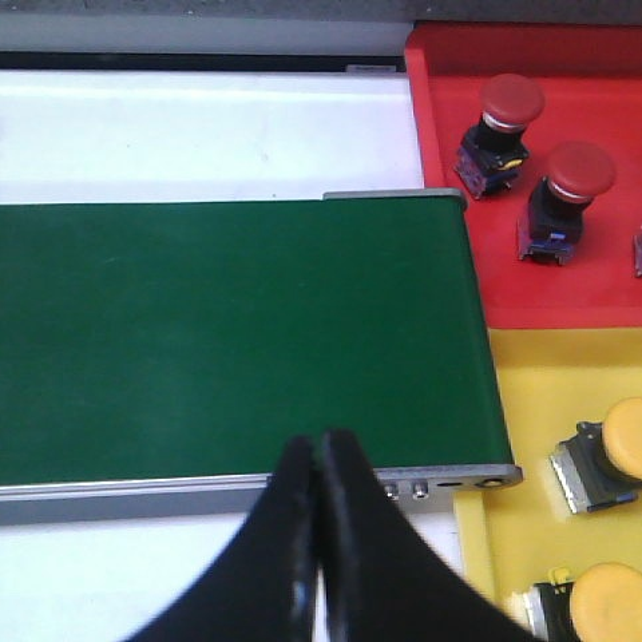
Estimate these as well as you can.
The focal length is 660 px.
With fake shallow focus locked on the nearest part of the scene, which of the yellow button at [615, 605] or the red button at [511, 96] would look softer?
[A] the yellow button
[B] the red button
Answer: [B] the red button
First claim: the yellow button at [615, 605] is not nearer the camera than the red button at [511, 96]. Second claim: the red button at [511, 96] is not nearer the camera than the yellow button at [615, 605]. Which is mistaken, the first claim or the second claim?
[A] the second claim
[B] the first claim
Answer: [B] the first claim
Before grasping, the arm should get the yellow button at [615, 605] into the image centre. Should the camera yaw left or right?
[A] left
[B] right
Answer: [B] right
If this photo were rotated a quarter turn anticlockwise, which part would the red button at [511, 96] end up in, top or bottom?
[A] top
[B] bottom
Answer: [A] top
